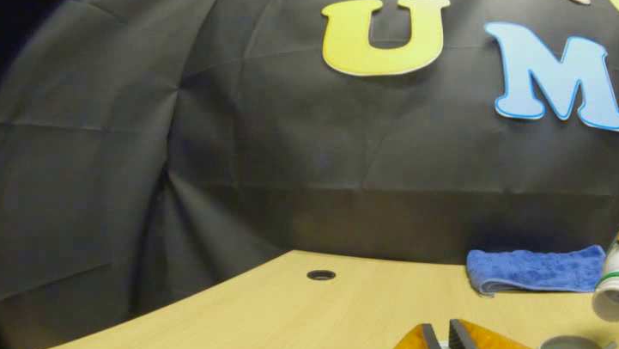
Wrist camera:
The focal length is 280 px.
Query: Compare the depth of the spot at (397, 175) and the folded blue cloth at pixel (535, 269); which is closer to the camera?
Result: the folded blue cloth at pixel (535, 269)
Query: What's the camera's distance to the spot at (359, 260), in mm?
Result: 592mm
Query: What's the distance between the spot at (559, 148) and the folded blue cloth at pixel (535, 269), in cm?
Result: 32cm
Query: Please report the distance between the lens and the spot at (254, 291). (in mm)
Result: 409mm
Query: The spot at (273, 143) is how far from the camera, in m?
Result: 0.69m
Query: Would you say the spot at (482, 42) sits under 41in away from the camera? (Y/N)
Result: Y
